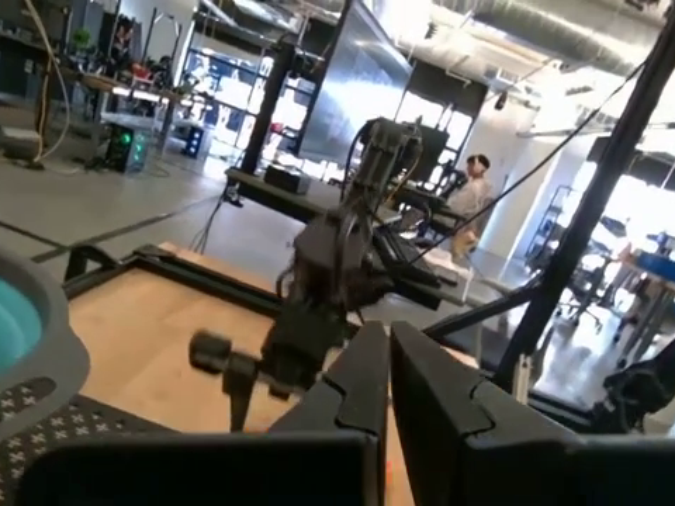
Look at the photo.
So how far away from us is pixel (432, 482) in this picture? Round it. About 7 cm from the camera.
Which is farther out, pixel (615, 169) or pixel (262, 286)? pixel (262, 286)
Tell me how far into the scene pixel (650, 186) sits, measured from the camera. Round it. Its depth is about 493 cm.
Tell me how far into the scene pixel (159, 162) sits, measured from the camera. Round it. It's roughly 582 cm from the lens.
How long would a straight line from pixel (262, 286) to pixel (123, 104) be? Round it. Around 501 cm, point to point.
